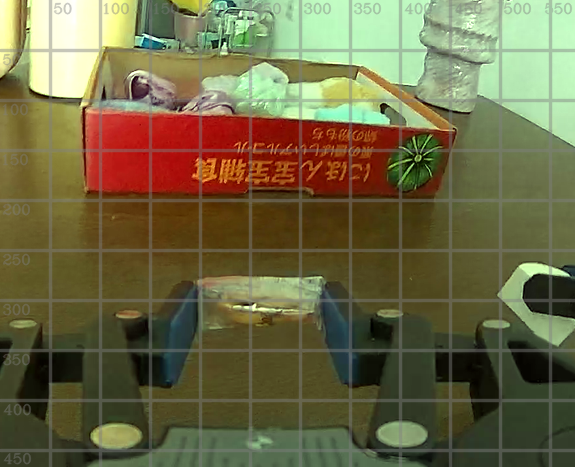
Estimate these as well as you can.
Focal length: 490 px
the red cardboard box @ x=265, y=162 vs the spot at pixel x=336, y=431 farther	the red cardboard box @ x=265, y=162
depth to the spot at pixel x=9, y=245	28.8 cm
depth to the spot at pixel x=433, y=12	71.6 cm
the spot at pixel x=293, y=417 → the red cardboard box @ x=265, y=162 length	21.9 cm
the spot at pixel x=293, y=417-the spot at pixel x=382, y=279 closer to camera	the spot at pixel x=293, y=417
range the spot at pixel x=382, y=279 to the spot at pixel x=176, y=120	18.5 cm
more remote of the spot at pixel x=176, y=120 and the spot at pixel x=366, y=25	the spot at pixel x=366, y=25
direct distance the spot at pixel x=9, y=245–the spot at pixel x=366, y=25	137.3 cm
